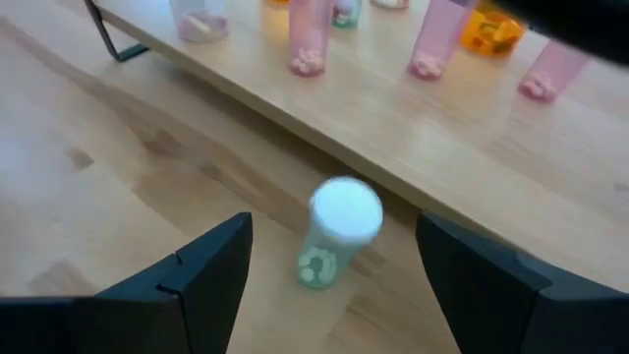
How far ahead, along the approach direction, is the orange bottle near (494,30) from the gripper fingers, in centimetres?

13.8 cm

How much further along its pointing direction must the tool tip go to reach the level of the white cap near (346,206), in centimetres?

1.3 cm

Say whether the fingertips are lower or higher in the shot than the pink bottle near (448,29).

lower

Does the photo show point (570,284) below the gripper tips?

yes

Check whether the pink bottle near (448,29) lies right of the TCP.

yes

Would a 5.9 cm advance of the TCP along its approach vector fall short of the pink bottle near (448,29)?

yes

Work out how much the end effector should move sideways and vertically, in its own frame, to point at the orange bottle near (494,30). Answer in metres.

0.111 m to the right, 0.072 m up

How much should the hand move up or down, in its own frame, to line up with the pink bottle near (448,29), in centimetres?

7.0 cm up

